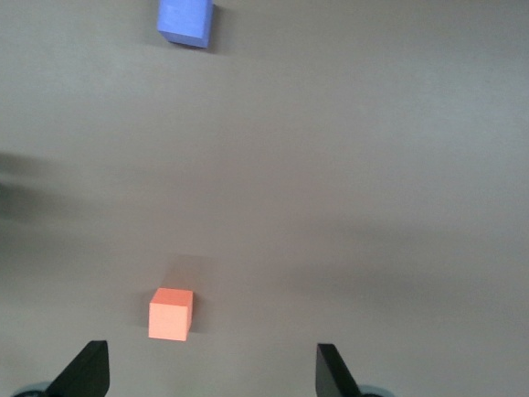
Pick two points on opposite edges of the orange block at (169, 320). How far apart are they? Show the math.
Physical size ≈ 7.9 cm
Edges: (168, 338), (172, 289)
Size in pixels = √((172 - 168)² + (338 - 289)²) = 49 px
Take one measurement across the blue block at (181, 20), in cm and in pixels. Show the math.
Physical size ≈ 6.9 cm
Edges: (158, 18), (210, 24)
Size in pixels = √((210 - 158)² + (24 - 18)²) = 52 px
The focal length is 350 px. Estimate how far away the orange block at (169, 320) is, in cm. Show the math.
Depth = focal length × physical size / size in pixels = 350 × 7.9 / 49 = 56.4 cm
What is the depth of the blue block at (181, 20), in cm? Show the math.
Depth = focal length × physical size / size in pixels = 350 × 6.9 / 52 = 46.4 cm
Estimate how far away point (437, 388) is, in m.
0.655
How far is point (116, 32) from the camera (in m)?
0.515
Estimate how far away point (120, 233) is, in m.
0.590
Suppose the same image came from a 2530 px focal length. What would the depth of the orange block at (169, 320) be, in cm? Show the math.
Depth = focal length × physical size / size in pixels = 2530 × 7.9 / 49 = 407.9 cm
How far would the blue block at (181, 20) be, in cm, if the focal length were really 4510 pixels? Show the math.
Depth = focal length × physical size / size in pixels = 4510 × 6.9 / 52 = 598.4 cm
